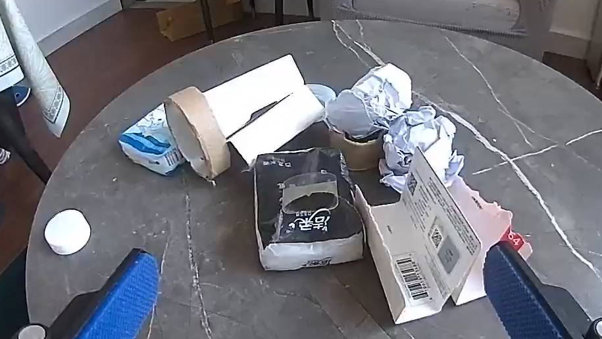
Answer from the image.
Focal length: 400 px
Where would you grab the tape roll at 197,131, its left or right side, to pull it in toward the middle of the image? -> Right
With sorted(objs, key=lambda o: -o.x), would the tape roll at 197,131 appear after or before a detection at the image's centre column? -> After
